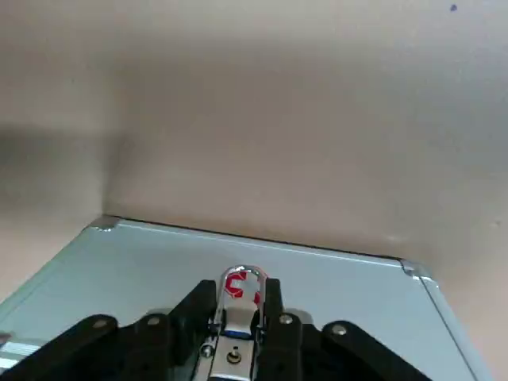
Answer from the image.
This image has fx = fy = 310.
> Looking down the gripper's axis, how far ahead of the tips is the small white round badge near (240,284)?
0.012 metres
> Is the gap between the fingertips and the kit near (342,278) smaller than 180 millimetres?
yes
